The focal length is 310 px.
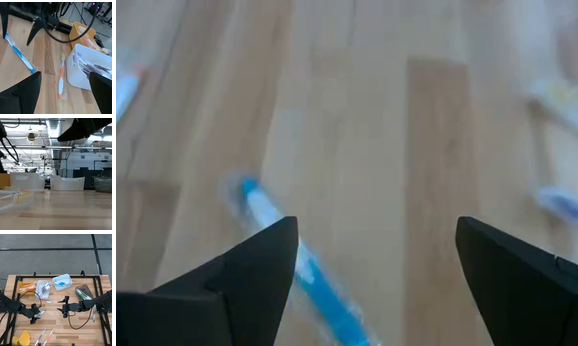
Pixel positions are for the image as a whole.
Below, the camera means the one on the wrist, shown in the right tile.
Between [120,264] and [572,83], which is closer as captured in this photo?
[120,264]

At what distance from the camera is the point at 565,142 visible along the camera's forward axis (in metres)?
0.214

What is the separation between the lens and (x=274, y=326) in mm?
82

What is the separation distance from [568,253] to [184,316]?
21.4 cm

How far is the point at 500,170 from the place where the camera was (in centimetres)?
20.2

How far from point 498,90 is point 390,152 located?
0.100 metres

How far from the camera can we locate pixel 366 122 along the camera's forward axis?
8.16 inches

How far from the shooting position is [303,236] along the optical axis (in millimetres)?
177

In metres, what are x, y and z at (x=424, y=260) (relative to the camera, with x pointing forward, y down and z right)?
(0.177, 0.050, 0.044)

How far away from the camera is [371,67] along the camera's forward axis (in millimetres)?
224

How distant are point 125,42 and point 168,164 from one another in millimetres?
100

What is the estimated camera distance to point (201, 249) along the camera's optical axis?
0.170 meters

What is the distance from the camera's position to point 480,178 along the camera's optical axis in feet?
0.652

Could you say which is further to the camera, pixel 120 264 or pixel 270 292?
pixel 120 264

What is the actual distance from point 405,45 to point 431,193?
0.117 meters

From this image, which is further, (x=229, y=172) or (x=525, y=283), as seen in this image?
(x=229, y=172)

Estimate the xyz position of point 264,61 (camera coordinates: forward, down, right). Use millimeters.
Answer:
(219, -78, -57)
